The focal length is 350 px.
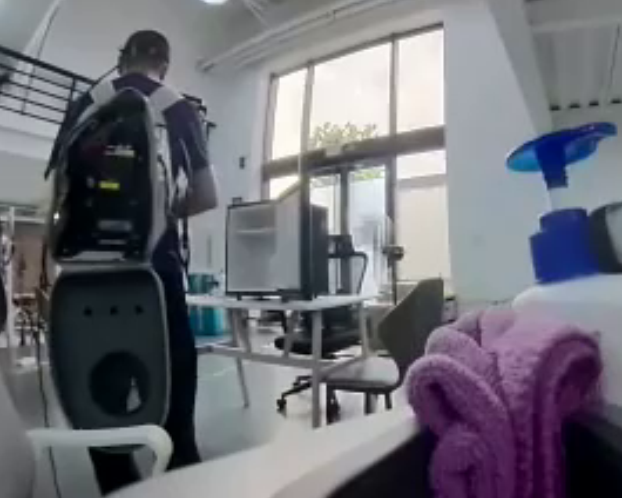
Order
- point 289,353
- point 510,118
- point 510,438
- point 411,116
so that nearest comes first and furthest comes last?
point 510,438 < point 289,353 < point 510,118 < point 411,116

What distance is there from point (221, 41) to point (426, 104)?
13.034 ft

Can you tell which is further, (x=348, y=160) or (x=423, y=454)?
(x=348, y=160)

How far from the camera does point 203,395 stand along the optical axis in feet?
9.228

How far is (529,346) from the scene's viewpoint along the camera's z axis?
2.96 inches

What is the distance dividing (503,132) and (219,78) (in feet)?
16.908

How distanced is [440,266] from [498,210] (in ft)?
3.787

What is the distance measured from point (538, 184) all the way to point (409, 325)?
295.2 centimetres

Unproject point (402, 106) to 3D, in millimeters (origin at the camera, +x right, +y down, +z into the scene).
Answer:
(1165, -2021, 4765)

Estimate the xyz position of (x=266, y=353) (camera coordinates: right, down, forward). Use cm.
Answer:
(-26.3, 56.9, 208.2)

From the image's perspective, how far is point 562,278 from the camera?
0.096 metres

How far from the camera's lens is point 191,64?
19.975 ft

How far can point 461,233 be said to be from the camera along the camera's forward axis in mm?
3818

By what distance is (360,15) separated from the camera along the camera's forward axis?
16.092ft

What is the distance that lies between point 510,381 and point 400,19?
5697 millimetres

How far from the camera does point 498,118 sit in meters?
3.514

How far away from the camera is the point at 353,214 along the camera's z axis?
5232 millimetres

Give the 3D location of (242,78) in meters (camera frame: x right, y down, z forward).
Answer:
(-1.363, -2.929, 6.417)

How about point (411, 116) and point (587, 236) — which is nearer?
point (587, 236)

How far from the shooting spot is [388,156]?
4876 millimetres

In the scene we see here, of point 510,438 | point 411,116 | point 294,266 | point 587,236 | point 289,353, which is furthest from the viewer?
point 411,116

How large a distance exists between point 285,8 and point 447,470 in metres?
6.585

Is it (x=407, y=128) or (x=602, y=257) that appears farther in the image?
(x=407, y=128)
